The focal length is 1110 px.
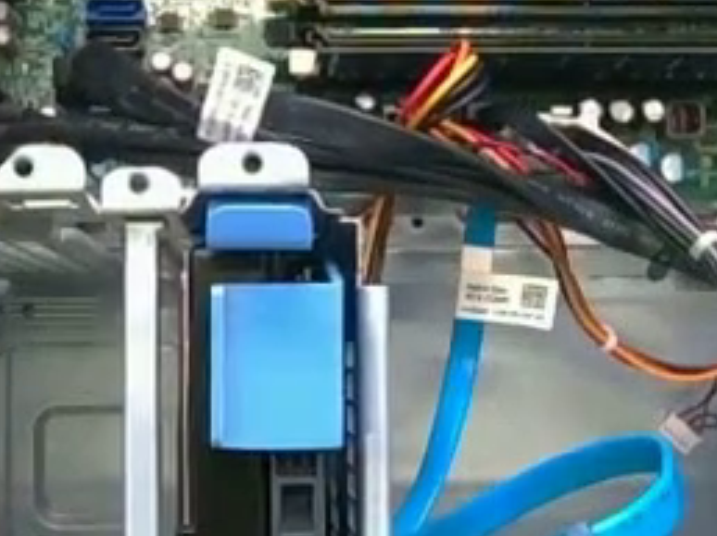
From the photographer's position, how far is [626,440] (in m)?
0.205

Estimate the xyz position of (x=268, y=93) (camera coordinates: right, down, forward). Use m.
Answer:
(-0.020, -0.038, 0.243)

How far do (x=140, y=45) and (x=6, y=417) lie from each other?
0.115 metres

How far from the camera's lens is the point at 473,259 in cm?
27.9

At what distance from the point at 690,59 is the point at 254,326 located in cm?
18.1

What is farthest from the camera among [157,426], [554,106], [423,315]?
[423,315]

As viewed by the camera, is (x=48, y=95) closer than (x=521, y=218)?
No

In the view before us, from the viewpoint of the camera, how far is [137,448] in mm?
174

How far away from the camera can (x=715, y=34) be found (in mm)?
326

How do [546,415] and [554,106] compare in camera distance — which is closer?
[554,106]

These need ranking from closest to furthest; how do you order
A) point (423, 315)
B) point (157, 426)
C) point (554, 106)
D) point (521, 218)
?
1. point (157, 426)
2. point (521, 218)
3. point (554, 106)
4. point (423, 315)

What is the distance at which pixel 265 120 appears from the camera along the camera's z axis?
9.73 inches

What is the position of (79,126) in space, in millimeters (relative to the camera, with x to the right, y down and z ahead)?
(-67, -34, 262)

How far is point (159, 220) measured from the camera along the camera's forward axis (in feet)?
0.577

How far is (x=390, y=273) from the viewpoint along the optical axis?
33.0 cm

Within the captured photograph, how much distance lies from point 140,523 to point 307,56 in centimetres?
16.1

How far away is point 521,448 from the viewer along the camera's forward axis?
0.334 metres

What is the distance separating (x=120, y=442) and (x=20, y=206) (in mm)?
151

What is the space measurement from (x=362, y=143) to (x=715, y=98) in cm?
13.5

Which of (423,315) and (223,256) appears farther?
(423,315)

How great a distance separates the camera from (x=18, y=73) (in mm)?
311

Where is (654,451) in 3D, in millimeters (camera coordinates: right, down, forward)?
(53, 33, 202)

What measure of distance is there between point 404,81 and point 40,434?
14.7 cm
